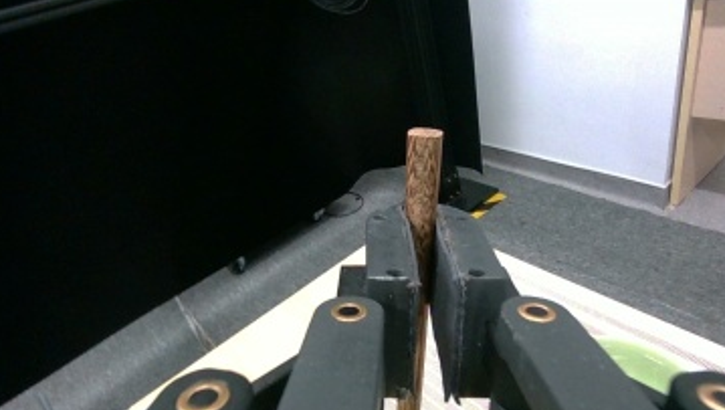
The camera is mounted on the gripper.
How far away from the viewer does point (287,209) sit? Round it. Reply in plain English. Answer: It's roughly 1.7 m from the lens.
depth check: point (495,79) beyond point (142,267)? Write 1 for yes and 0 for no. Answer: 1
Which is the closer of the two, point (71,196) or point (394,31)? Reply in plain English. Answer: Looks like point (71,196).
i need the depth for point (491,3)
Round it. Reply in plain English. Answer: It's about 1.6 m away.
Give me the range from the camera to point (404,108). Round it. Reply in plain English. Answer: Around 1.9 m.
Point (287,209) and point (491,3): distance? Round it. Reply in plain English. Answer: Around 1.1 m, point to point.
